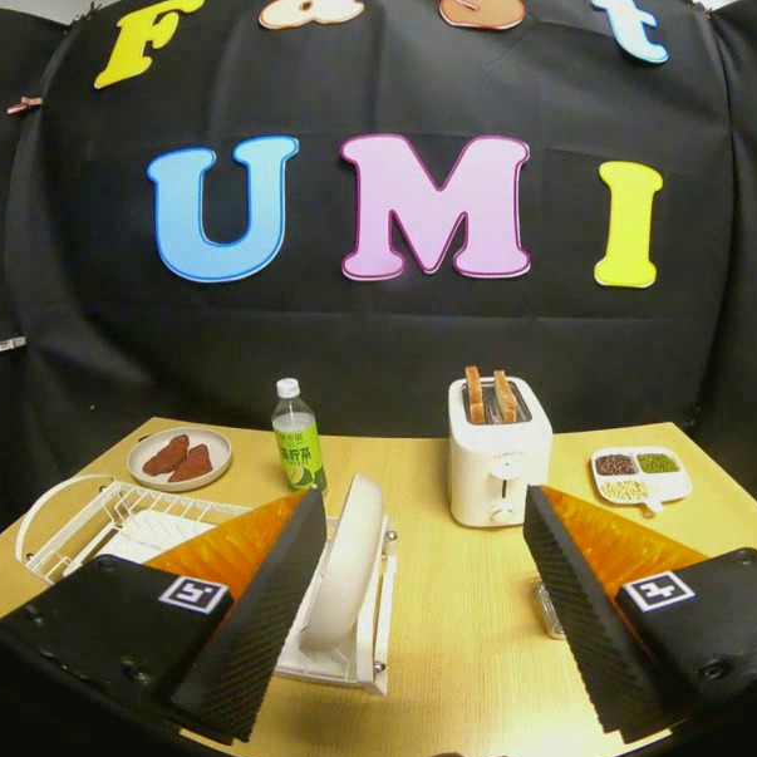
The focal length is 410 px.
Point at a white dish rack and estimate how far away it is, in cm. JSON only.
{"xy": [134, 520], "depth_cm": 39.3}
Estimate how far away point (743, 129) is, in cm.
71.8
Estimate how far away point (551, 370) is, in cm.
81.8
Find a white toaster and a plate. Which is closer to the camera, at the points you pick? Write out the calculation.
White toaster: at (497, 451), depth ≈ 43.5 cm
Plate: at (201, 434), depth ≈ 62.9 cm
Compare the depths: 43.5 < 62.9
Closer: white toaster
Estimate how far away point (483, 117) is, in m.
0.678
